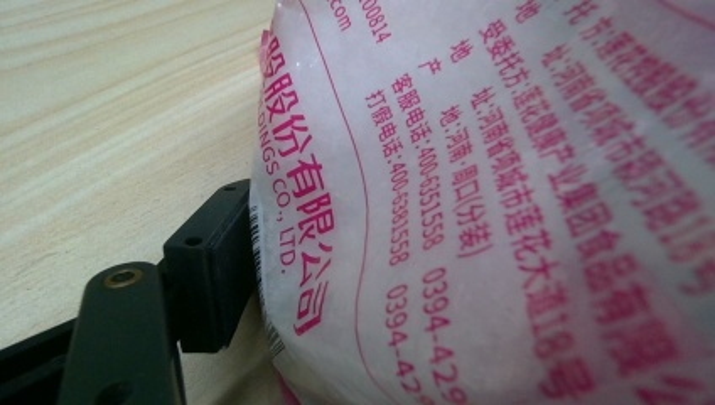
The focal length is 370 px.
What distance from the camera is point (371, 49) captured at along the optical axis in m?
0.076

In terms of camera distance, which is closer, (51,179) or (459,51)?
(459,51)

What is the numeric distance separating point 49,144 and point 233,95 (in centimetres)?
5.7

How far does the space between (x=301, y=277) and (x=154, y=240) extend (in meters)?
0.052

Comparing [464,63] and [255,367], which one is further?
[255,367]

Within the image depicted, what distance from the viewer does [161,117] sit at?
122 mm

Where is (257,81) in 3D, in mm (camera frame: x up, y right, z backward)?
(46, -37, -138)

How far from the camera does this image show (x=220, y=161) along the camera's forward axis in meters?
0.117

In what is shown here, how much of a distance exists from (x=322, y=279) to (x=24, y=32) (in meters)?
0.146

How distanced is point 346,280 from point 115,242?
7.1 cm

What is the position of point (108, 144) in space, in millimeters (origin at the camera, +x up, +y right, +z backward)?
(18, -77, -113)

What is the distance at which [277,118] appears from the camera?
8.1cm

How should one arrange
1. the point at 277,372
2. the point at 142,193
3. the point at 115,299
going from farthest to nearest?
1. the point at 142,193
2. the point at 277,372
3. the point at 115,299

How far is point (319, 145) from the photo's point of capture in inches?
3.02

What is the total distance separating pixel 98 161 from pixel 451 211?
0.352ft

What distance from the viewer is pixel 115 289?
0.066 meters

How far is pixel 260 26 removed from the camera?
6.11 inches

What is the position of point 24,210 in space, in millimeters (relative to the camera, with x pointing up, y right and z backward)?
(-2, -90, -98)

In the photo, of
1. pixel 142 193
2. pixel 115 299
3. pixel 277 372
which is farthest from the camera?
pixel 142 193

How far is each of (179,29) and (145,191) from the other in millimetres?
76

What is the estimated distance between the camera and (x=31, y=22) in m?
0.132

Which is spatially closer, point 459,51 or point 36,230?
point 459,51

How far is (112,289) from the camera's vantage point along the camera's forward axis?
0.215 feet
